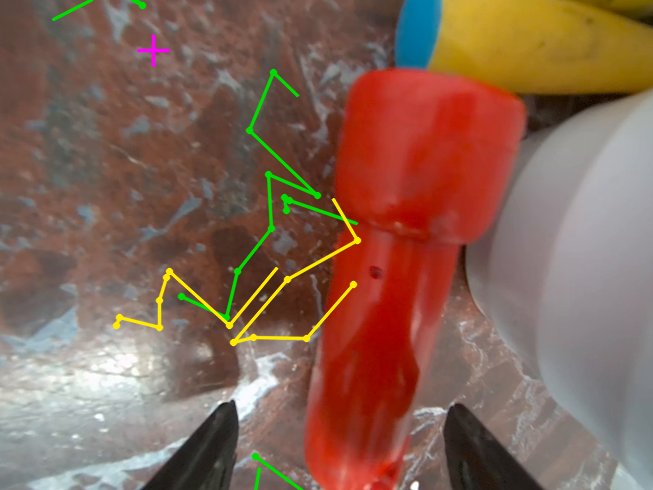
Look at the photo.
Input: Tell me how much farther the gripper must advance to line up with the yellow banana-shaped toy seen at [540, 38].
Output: Roughly 1.4 in.
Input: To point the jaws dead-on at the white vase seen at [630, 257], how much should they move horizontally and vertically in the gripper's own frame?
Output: 2.4 in right and 2.3 in up.
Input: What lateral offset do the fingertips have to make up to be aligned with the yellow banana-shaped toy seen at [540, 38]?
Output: 2.2 in right.
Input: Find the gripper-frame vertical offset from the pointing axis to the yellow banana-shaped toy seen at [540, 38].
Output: 4.0 in up.
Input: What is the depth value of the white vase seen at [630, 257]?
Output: Roughly 2.5 in.
